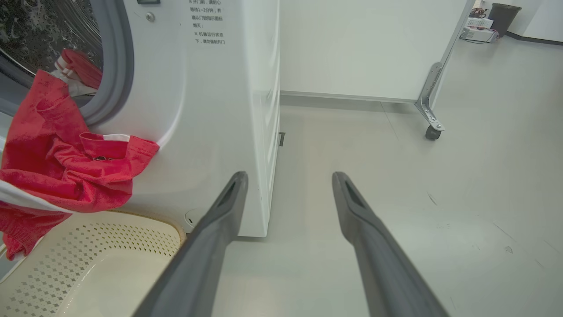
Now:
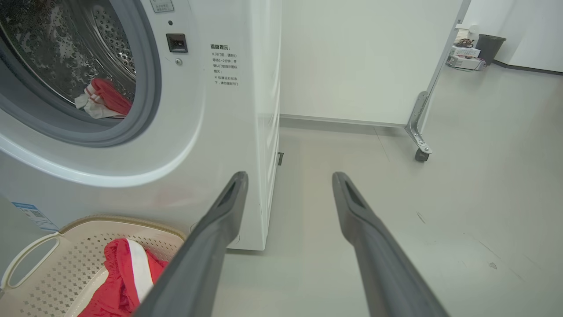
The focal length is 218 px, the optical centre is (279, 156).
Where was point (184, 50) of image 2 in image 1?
[156, 1]
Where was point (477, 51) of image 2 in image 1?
[490, 21]
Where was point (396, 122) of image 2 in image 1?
[405, 97]
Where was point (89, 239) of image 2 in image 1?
[77, 229]
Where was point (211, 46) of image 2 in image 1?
out of view
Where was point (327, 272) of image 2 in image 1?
[333, 259]
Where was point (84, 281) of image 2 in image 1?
[77, 273]
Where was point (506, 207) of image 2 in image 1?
[521, 187]
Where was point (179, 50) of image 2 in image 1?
[149, 1]
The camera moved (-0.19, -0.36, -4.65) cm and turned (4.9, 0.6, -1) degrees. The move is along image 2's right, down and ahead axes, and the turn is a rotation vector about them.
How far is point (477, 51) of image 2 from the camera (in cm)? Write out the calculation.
In image 1: (490, 21)
Lens distortion: too large to triangulate
Depth by eye ≈ 214.4 cm
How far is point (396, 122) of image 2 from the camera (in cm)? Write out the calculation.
In image 1: (405, 97)
Lens distortion: small
Corrected for the turn = (405, 97) rotated by (-4.9, -0.6, 1) degrees = (400, 119)
Parallax in x = 400 - 396 = 4 px, too small to triangulate
Depth by eye ≈ 91.1 cm
